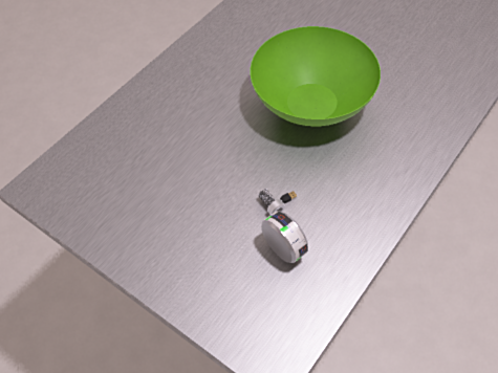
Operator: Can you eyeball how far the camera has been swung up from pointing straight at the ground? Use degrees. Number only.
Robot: 35
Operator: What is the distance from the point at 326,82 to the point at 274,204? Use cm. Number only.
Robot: 33.2
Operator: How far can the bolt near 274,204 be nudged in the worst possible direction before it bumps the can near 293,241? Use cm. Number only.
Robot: 2.2
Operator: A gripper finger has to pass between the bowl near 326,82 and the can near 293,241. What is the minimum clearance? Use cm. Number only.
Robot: 18.5
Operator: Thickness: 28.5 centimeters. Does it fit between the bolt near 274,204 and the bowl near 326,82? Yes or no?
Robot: no
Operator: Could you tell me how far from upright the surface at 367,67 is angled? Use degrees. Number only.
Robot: 31
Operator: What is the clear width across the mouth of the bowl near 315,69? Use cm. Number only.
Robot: 24.2
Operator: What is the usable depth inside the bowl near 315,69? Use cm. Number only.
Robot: 8.4
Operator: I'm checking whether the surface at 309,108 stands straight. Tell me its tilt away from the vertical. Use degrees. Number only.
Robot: 90
